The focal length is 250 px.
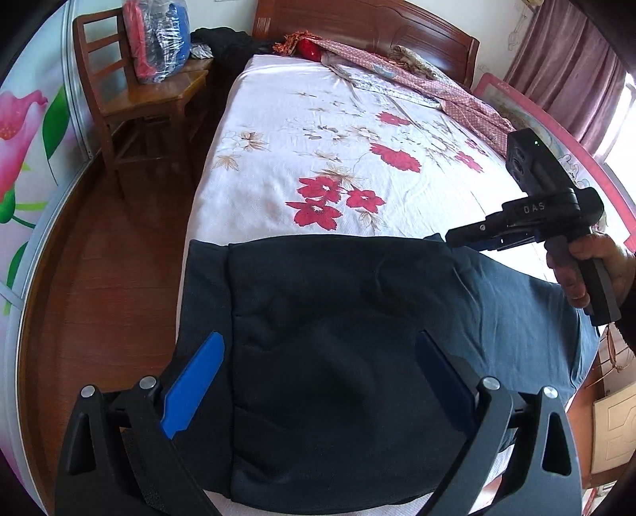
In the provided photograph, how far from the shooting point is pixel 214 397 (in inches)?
4.61

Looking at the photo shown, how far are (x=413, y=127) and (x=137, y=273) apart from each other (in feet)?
3.24

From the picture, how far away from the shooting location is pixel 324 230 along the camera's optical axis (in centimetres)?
26.0

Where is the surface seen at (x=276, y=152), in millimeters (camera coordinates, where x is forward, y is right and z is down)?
(326, -60, -167)

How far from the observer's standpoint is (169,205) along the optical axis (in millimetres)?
866

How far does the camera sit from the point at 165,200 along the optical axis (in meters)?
0.88

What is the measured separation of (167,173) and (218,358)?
1204mm

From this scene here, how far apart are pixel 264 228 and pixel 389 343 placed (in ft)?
0.54

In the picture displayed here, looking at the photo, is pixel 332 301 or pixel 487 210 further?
pixel 487 210

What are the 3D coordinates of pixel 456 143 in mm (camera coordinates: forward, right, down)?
(584, 417, -372)

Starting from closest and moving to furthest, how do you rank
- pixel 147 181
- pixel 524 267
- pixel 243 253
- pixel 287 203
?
1. pixel 243 253
2. pixel 287 203
3. pixel 524 267
4. pixel 147 181

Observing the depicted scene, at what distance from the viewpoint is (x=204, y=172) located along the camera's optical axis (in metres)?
0.28

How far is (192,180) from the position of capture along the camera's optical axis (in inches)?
32.81

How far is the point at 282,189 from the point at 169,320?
610 millimetres

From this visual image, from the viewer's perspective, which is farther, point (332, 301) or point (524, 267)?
point (524, 267)

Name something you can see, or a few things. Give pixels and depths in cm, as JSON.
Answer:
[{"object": "dark navy pants", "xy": [358, 318], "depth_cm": 16.8}, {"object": "bed", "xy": [338, 131], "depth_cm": 41.4}, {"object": "crumpled pink quilt", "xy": [417, 79], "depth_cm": 85.2}, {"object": "wooden chair", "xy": [151, 99], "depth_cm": 50.4}]

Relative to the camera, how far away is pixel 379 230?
279 millimetres

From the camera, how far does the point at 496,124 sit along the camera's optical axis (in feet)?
2.41
